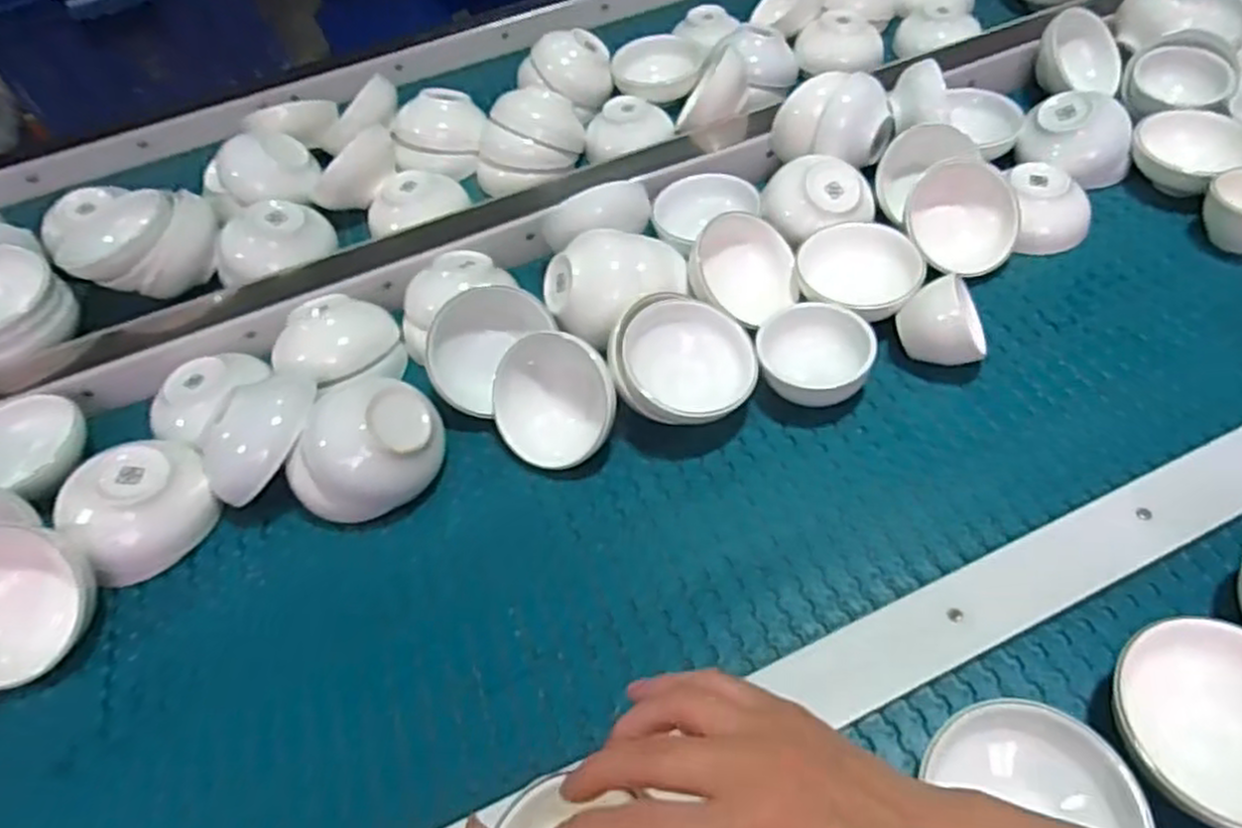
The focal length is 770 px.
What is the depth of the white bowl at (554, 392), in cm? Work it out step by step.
Opposite edges: (554, 330), (554, 471)
Real size ≈ 12.1 cm
Size in pixels = 471 − 330 = 141 px
Distance from the camera = focal length × real size / size in pixels = 770 × 12.1 / 141 = 66.1 cm
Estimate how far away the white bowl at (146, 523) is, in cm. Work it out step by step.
Opposite edges: (81, 549), (200, 457)
Real size ≈ 12.3 cm
Size in pixels = √((200 − 81)² + (549 − 457)²) = 150 px
Distance from the camera = focal length × real size / size in pixels = 770 × 12.3 / 150 = 63.1 cm
